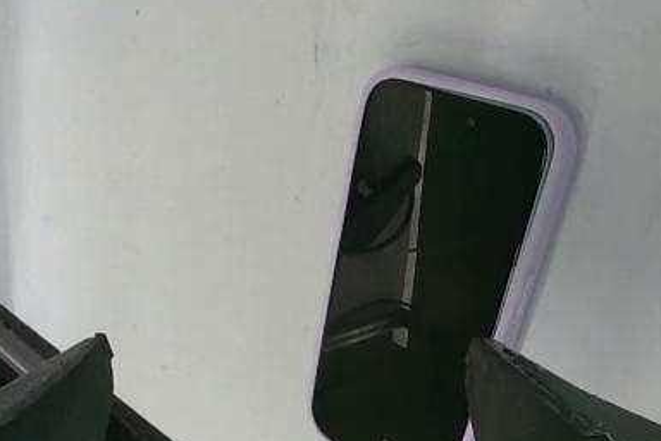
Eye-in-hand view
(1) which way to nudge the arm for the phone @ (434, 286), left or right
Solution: right
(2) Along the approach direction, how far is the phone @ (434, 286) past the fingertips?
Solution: 5.6 cm
